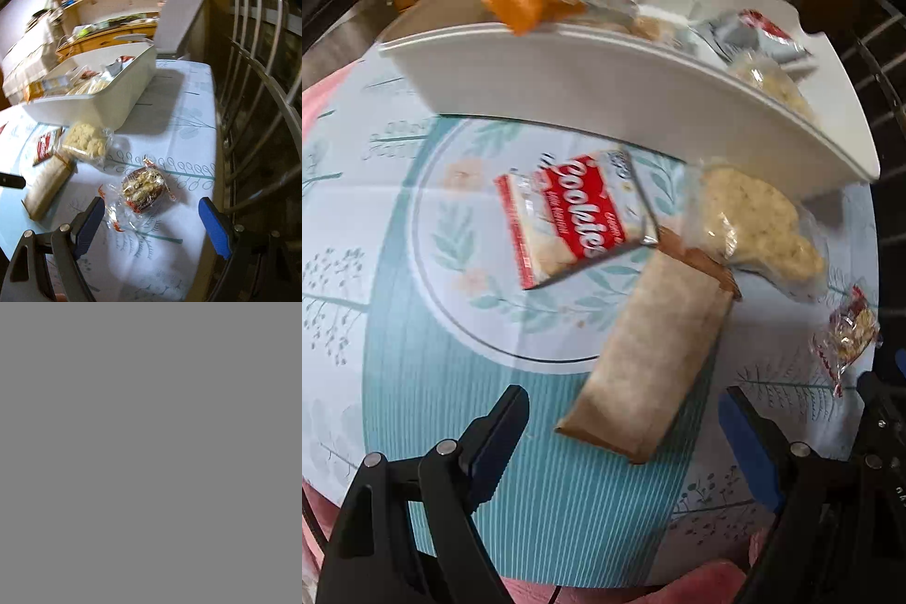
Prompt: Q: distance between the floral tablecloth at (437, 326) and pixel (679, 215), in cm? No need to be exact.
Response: 16 centimeters

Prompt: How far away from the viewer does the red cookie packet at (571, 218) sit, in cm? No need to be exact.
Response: 15 centimeters

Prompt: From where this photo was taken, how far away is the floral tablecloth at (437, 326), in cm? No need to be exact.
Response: 15 centimeters

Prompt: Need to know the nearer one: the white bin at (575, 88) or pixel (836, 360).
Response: the white bin at (575, 88)

